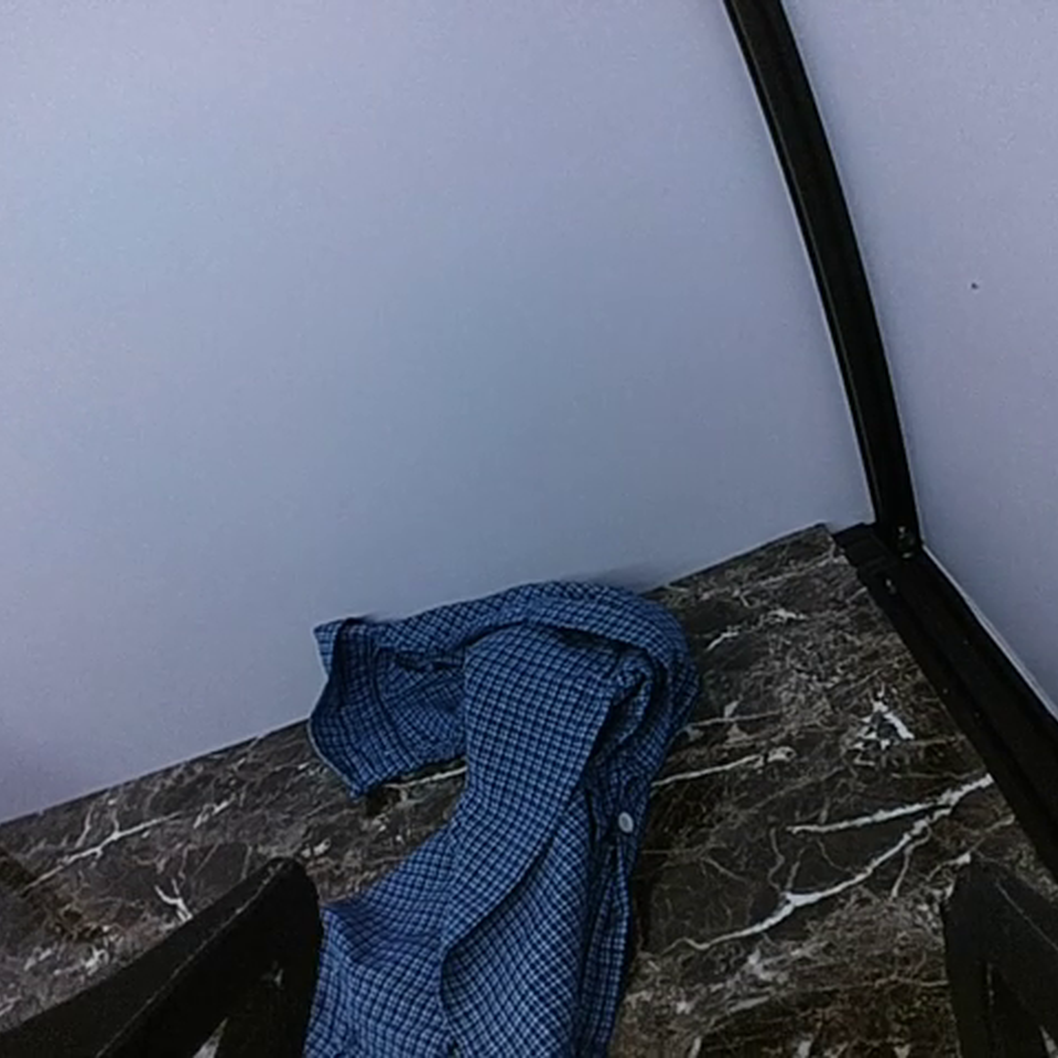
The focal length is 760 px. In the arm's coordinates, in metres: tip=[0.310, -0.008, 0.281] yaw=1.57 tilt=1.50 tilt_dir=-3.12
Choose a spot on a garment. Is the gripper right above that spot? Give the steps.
Garment: at (486, 948)
Spot straight below the gripper: below the image
Offset right in the image ≈ -0.173 m
Offset up in the image ≈ 0.144 m
Image right, in the arm's axes = (cos(yaw), sin(yaw)) = (cos(1.57), sin(1.57)) = (0.001, 1.000)
Image up, in the arm's axes = (-sin(yaw), cos(yaw)) = (-1.000, 0.001)
Move = offset right × image right + offset up × image up = -0.173 × (0.001, 1.000) + 0.144 × (-1.000, 0.001) = (-0.144, -0.173) m
Target = tip + move = (0.310, -0.008) + (-0.144, -0.173) = (0.166, -0.181) m
Length of the move = √((-0.144)² + (-0.173)²) = 0.225 m
Lined up (within 0.02 m)? 0.225 ≥ 0.02, so no
